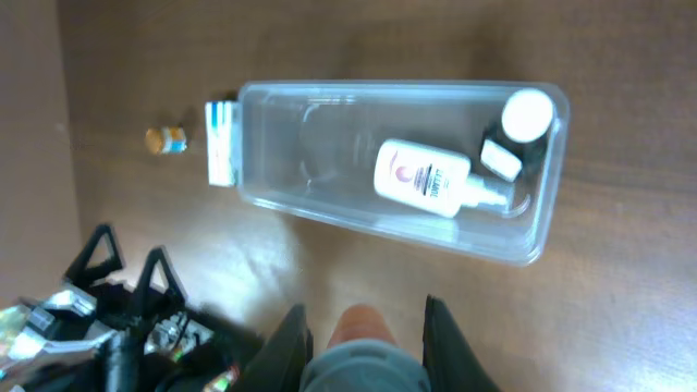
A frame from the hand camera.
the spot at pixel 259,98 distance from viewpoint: 41.5 centimeters
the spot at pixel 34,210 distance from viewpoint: 89.0 centimeters
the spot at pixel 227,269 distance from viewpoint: 60.7 centimeters
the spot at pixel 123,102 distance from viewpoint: 70.4 centimeters
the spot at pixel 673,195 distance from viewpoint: 29.1 centimeters
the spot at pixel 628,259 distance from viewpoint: 31.3 centimeters
